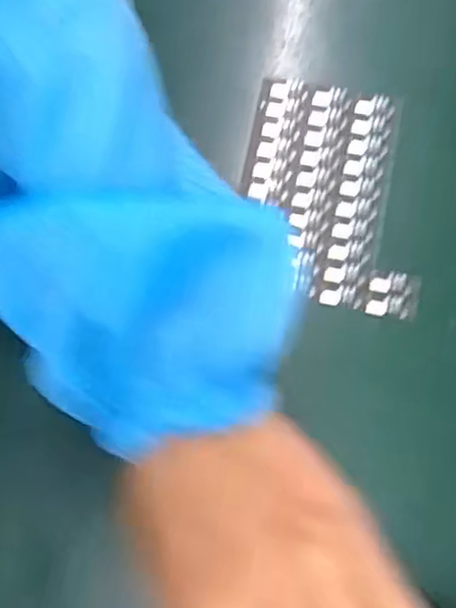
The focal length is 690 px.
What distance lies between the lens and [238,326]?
0.237 m

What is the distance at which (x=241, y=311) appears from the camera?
0.235 metres

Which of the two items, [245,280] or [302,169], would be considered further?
[302,169]

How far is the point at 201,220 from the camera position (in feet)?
0.739

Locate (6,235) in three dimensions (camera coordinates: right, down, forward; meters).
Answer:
(-0.079, -0.025, 0.241)

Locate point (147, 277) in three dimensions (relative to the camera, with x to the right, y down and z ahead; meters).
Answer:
(-0.027, -0.009, 0.226)

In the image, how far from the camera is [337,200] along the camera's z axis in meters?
0.311

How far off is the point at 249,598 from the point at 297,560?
0.019 m

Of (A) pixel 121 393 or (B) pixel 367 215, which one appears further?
(B) pixel 367 215

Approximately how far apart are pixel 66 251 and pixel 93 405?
0.184ft

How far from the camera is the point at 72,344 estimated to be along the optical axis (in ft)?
0.773

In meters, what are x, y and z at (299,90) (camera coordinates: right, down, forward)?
(0.033, -0.099, 0.317)

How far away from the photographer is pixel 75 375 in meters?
0.240

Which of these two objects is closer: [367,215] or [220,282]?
[220,282]

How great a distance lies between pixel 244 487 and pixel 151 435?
0.036 meters

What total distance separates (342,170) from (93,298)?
0.143m

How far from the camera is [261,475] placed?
0.235 m

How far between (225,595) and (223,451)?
0.045 metres

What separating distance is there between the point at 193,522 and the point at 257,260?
8.6 cm

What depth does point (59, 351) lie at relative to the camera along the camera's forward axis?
9.42 inches

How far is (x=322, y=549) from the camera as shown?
223 millimetres
